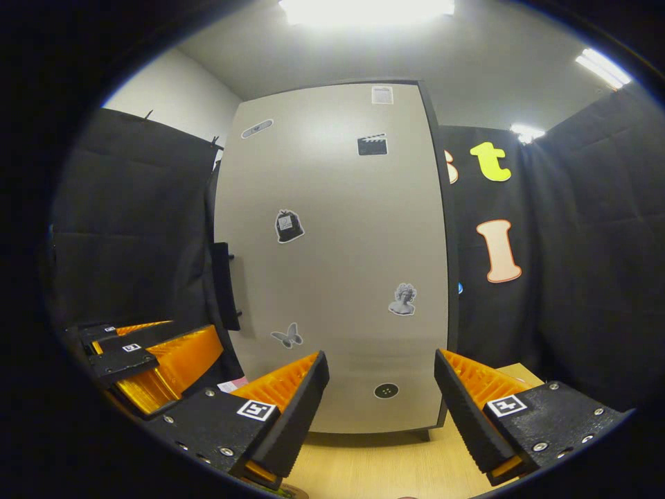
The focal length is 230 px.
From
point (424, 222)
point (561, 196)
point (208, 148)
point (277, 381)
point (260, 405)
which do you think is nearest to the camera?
point (260, 405)

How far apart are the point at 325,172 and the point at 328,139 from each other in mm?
64

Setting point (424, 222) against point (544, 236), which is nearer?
point (424, 222)

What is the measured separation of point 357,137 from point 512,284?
86.6 centimetres

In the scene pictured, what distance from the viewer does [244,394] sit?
8.5 centimetres

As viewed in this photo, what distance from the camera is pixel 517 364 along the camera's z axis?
1.699ft

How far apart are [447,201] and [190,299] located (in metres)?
0.883

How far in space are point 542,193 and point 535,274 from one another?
1.448ft

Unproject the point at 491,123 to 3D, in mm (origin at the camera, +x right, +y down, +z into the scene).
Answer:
(899, -898, 874)

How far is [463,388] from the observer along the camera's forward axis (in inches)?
3.01

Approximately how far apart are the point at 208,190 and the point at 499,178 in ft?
4.354

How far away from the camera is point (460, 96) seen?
0.988 m

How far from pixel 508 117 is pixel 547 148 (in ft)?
1.708

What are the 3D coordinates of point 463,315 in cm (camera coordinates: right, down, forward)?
(49.4, 29.3, 70.7)

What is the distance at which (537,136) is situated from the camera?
0.621 meters

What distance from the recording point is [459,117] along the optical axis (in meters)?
0.947

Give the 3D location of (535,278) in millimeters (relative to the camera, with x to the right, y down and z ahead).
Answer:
(846, 138, 640)

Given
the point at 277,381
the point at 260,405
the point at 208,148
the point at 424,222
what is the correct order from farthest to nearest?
the point at 208,148 > the point at 424,222 > the point at 277,381 > the point at 260,405

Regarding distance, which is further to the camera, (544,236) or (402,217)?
(544,236)

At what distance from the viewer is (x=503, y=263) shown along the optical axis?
27.63 inches

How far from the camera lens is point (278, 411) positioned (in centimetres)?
7.2

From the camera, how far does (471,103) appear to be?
951 millimetres

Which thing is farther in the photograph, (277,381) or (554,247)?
(554,247)
